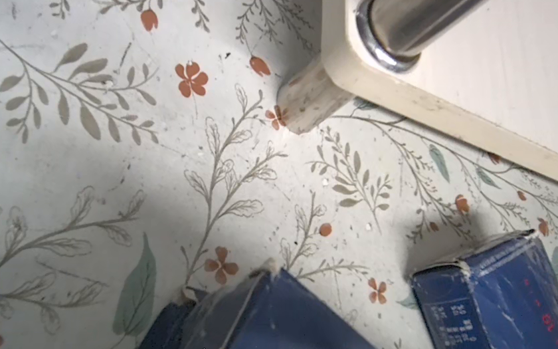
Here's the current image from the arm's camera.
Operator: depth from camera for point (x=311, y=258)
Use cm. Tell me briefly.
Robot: About 20.7 centimetres.
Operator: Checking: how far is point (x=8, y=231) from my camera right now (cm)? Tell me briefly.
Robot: 14.4 centimetres.
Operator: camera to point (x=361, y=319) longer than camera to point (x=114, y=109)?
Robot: yes
